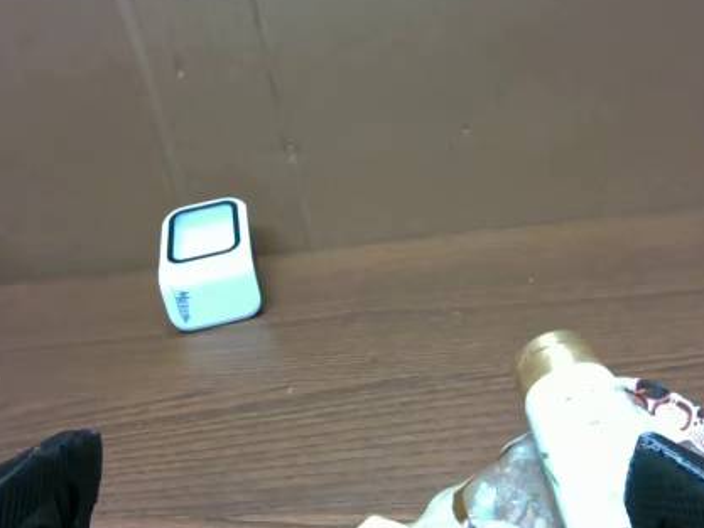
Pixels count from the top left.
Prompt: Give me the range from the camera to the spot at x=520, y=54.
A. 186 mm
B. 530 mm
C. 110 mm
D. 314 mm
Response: B.

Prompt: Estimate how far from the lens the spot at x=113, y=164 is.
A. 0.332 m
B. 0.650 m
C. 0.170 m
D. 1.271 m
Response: B.

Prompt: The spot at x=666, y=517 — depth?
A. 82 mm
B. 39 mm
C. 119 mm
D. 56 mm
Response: A.

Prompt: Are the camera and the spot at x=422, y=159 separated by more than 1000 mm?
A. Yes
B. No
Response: B.

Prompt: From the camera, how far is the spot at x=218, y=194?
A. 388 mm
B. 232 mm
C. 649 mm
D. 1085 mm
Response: C.

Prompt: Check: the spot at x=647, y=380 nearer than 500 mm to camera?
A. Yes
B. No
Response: A.

